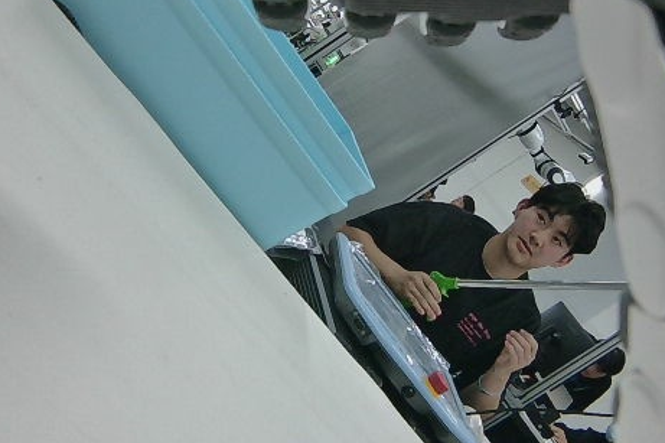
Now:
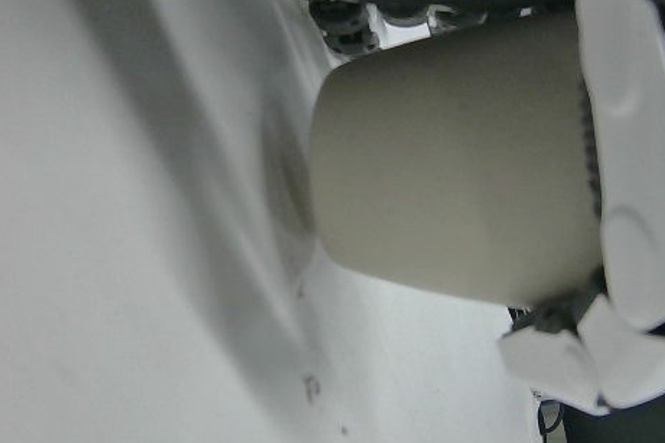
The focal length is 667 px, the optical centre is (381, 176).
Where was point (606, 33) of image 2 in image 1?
moved
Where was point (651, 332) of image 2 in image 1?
on the gripper
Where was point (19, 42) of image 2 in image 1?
out of view
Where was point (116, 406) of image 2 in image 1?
out of view
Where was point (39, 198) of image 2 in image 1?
out of view
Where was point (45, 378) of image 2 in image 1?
out of view
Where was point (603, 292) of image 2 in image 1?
on the gripper
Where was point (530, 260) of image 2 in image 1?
out of view
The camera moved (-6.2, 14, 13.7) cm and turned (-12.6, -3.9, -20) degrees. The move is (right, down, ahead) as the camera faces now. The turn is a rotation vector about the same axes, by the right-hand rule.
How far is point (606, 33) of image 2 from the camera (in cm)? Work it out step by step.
In image 1: it moved, so can't triangulate
Depth: about 8.0 cm
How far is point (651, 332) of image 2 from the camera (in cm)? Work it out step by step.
In image 1: it moves with the camera, so can't triangulate
Depth: about 9.0 cm
